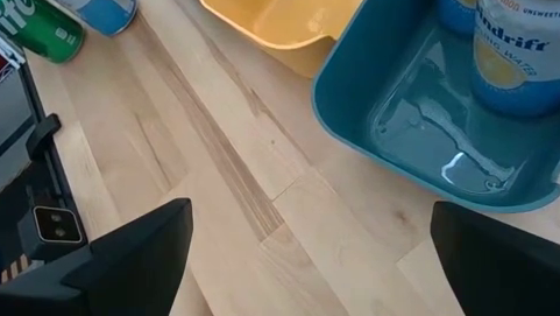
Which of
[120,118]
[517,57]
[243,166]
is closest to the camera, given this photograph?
[517,57]

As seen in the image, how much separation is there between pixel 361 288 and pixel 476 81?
162mm

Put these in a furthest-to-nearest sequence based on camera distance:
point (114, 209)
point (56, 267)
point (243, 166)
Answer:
point (114, 209)
point (243, 166)
point (56, 267)

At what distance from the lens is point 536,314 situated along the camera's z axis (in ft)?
0.231

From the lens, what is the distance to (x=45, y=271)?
0.064 meters

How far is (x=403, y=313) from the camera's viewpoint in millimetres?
254

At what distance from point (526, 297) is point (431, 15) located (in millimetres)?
273

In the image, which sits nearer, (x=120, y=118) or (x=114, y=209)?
(x=114, y=209)

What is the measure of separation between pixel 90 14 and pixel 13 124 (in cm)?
189.5

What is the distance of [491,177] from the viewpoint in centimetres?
25.2

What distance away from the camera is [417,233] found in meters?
0.264

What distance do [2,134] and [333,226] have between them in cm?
222.6

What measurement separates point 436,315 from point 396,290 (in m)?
0.028

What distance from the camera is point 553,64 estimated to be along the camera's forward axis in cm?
18.8

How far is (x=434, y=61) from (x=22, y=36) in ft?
1.493

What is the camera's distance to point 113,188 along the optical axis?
1.295 ft

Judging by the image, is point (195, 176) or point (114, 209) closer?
point (195, 176)

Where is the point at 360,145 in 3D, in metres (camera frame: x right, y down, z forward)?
(0.060, -0.010, 0.283)

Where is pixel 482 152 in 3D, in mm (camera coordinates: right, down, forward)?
(139, -4, 258)

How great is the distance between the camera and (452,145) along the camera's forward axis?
0.268m

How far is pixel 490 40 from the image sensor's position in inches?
7.78

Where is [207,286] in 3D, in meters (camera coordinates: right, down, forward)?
(-0.061, 0.107, 0.318)

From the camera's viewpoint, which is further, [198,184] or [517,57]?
[198,184]
